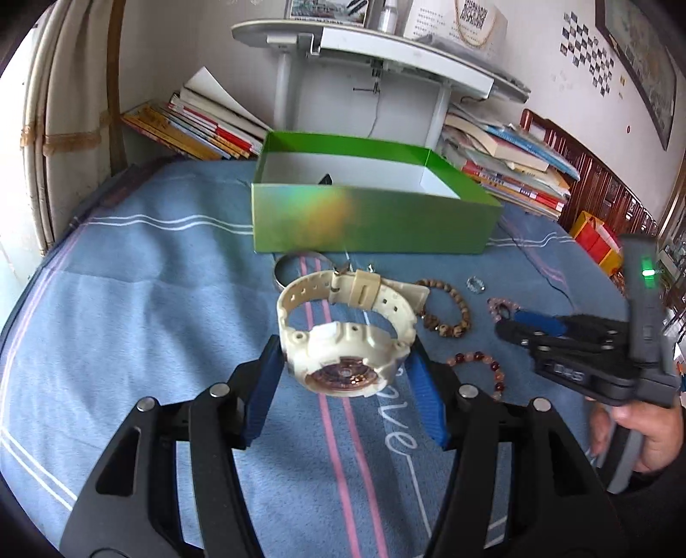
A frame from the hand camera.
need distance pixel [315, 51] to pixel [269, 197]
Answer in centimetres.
21.0 centimetres
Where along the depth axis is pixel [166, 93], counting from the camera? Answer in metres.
0.389 metres
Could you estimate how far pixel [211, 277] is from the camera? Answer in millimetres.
210 millimetres
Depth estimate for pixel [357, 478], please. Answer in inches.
4.6 inches
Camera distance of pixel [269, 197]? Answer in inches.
8.2 inches
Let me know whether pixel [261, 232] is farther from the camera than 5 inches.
Yes
